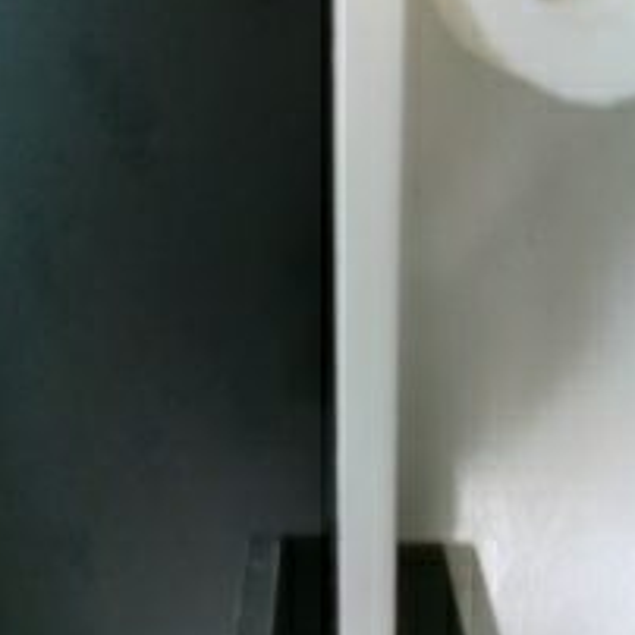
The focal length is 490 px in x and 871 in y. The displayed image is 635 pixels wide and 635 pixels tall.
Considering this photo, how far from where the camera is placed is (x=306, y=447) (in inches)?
3.87

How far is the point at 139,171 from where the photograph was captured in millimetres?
90

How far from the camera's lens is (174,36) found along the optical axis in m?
0.086

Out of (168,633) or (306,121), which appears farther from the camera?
(168,633)

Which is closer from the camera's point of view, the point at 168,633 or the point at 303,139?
the point at 303,139

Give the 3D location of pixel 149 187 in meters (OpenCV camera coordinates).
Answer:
(-0.031, -0.013, 0.091)

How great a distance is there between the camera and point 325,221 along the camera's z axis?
0.090 metres

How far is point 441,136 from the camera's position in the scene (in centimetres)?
7.2

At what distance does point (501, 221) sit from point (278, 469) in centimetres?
5.0

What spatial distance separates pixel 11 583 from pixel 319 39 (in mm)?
92

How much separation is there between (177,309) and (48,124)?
2.9cm

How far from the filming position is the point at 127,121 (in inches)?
3.51

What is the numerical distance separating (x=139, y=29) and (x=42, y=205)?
0.027 metres

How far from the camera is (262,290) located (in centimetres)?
9.3

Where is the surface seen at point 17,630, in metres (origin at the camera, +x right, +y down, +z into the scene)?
(-0.066, 0.039, 0.111)

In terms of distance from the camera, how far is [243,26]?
0.279 feet

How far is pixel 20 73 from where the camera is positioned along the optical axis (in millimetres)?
89

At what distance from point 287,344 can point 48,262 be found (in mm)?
46

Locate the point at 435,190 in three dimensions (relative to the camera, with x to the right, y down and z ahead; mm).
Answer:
(18, -11, 74)
